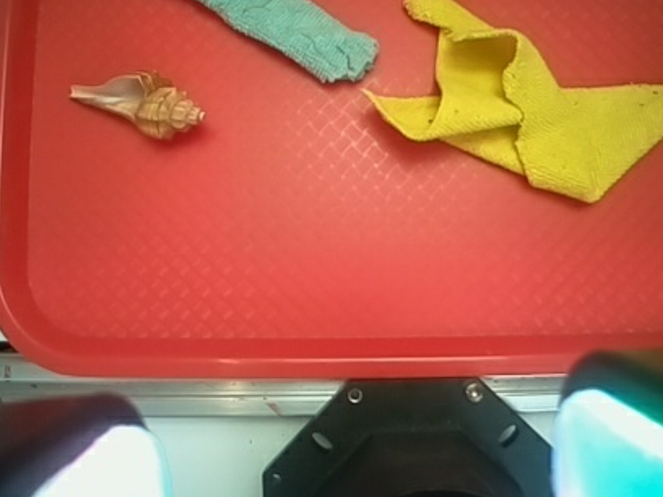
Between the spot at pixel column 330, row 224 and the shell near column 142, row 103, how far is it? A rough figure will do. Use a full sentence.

The direct distance between the shell near column 142, row 103 and the spot at pixel column 330, row 224 works out to 11 cm.

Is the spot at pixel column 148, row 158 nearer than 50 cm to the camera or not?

Yes

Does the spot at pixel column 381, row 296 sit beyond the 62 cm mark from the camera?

No

